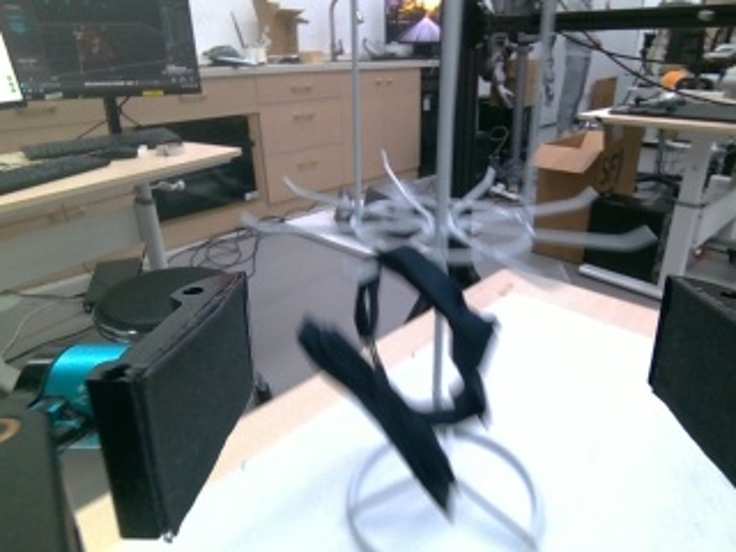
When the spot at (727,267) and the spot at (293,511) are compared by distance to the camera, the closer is the spot at (293,511).
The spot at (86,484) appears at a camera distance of 1.2 m.
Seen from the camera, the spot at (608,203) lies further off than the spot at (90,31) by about 0.5 m.
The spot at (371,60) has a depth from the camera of 3.3 m.
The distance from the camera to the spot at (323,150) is 3.1 m.
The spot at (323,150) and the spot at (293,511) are 2.9 m apart.
